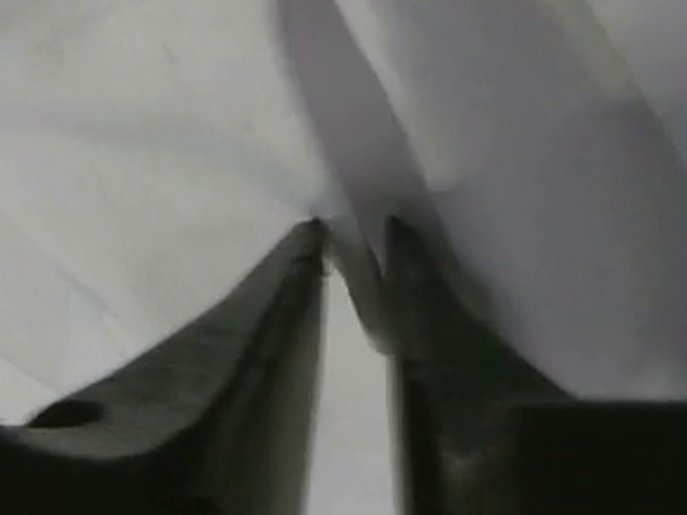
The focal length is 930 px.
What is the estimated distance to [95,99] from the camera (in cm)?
17.3

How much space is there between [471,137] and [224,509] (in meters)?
0.071

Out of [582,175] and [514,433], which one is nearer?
[514,433]

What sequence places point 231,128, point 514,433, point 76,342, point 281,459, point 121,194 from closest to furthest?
point 514,433 < point 281,459 < point 231,128 < point 121,194 < point 76,342

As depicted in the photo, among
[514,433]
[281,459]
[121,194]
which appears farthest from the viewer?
[121,194]

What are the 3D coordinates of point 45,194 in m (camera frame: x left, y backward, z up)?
(0.065, -0.207, 0.014)

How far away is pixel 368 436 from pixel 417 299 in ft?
0.305

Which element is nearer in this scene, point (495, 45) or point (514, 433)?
point (514, 433)

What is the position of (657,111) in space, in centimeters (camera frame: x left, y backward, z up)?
(-3.9, -11.3, 1.8)

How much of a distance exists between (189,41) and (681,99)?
0.078m

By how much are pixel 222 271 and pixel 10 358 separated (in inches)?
4.61

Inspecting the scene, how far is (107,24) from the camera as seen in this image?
160mm

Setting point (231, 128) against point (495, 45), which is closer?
point (495, 45)

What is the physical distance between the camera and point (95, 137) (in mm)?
182

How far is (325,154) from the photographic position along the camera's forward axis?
0.143 metres

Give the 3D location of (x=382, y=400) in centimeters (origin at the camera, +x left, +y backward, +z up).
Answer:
(-0.8, -18.6, -2.7)

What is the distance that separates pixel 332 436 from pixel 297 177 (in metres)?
0.072

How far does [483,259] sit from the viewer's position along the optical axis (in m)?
0.139

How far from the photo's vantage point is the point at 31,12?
0.561 ft

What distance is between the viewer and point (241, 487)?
77 millimetres

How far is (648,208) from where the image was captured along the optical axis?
0.398 ft

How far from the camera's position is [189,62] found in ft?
0.493
